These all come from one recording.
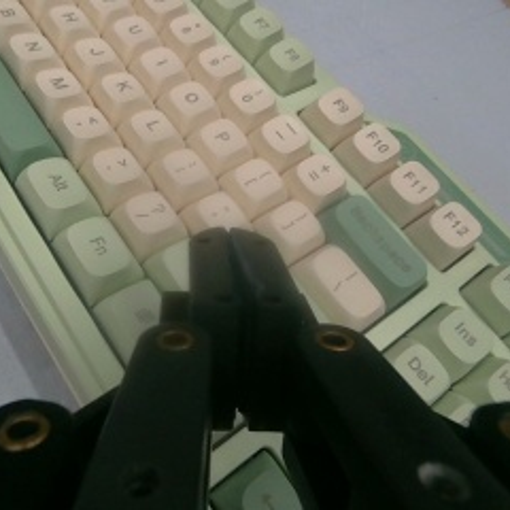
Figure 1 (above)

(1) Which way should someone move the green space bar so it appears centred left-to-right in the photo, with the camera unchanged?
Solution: right
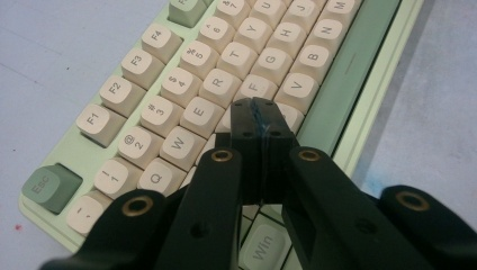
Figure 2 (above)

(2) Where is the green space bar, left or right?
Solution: right
